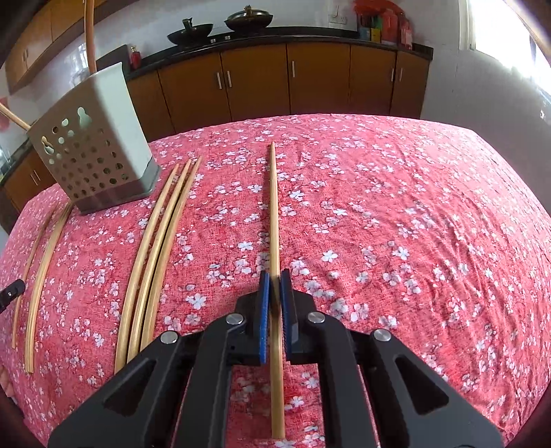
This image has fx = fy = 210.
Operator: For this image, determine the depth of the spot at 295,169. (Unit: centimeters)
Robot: About 20.4 centimeters.
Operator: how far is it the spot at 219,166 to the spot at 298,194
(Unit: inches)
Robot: About 3.7 inches.
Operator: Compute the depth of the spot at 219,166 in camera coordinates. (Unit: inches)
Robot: About 8.6 inches.
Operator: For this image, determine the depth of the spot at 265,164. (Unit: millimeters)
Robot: About 213 millimeters.
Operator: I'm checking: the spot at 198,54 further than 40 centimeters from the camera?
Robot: Yes.
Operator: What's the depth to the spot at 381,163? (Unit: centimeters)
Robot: About 20.8 centimeters.
